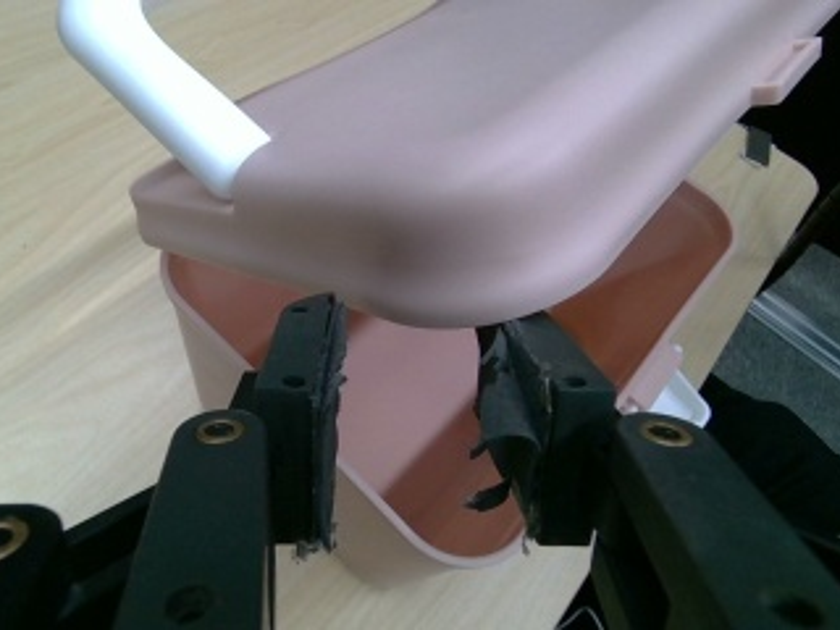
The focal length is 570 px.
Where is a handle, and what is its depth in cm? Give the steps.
Location: (198, 124)
Opposite edges: (133, 111), (182, 63)
Span in pixels = √((182 - 133)² + (111 - 63)²) = 69 px
Real span ≈ 1.9 cm
Depth = focal length · real span / span in pixels = 570 · 1.9 / 69 = 15.7 cm
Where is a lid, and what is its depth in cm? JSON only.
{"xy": [468, 164], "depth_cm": 8.7}
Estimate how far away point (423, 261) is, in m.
0.091
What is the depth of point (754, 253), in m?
0.438
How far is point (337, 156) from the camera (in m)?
0.109
